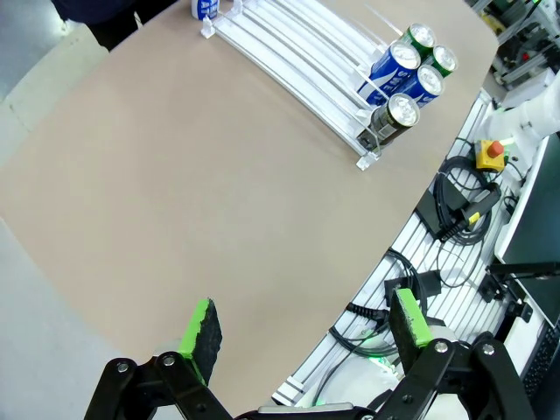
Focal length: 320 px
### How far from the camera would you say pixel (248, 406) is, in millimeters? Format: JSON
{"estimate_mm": 433}

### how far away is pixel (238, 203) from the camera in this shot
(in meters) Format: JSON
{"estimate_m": 0.472}

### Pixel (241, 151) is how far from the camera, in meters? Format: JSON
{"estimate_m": 0.482}

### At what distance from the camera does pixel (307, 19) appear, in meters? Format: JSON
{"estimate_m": 0.534}

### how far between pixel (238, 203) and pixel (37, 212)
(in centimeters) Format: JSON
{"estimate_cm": 33.4}

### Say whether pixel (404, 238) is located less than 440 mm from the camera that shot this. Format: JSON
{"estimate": false}

